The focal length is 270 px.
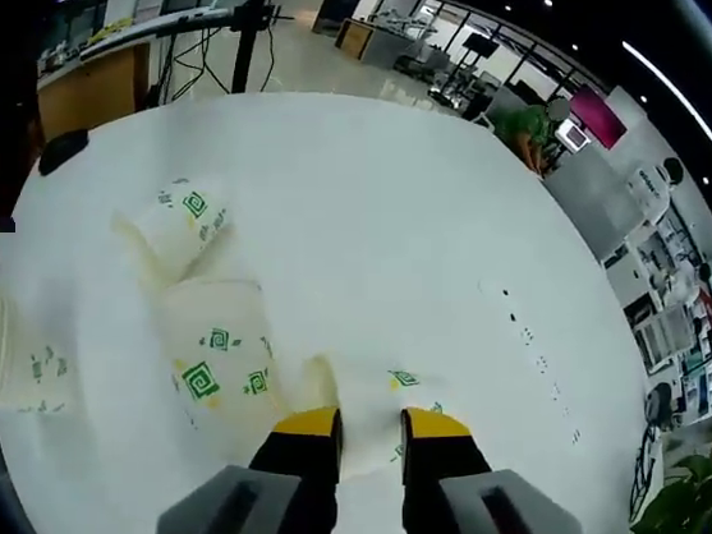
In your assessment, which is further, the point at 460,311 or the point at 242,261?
the point at 460,311

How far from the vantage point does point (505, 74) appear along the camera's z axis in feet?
10.764

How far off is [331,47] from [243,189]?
17.144 feet

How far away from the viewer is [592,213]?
87.6cm

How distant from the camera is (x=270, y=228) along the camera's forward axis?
0.233 metres

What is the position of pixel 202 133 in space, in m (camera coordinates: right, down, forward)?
(-0.202, -0.176, 0.278)

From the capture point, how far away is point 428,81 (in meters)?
3.869

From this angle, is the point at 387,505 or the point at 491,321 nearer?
the point at 387,505

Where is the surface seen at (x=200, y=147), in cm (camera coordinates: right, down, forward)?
(-19.0, -14.5, 26.2)

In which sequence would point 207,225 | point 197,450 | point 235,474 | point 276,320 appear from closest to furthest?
1. point 235,474
2. point 197,450
3. point 207,225
4. point 276,320

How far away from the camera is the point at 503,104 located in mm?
1525

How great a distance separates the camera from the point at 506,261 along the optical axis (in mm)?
342

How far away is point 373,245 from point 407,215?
2.97 inches

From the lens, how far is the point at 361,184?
31.4 centimetres

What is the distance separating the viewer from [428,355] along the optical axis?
0.216 m

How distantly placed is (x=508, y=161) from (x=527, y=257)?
42.8 centimetres

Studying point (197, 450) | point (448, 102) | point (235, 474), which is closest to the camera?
point (235, 474)

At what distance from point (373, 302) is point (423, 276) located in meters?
0.068

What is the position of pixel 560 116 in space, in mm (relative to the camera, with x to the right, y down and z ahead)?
(1463, -1126, 1300)

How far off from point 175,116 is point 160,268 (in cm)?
30.9

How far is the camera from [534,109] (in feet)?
4.499

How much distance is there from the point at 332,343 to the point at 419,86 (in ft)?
15.666
